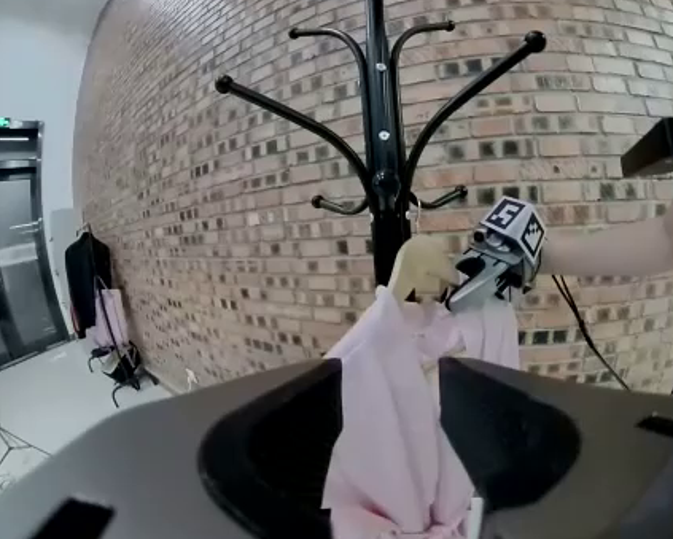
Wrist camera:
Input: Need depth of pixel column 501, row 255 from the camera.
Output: 26.5 cm
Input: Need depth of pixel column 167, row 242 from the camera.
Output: 126.5 cm
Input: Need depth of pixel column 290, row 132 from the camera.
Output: 74.0 cm
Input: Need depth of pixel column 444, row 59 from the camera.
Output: 46.4 cm
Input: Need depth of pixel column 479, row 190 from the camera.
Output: 53.0 cm
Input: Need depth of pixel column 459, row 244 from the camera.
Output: 59.6 cm
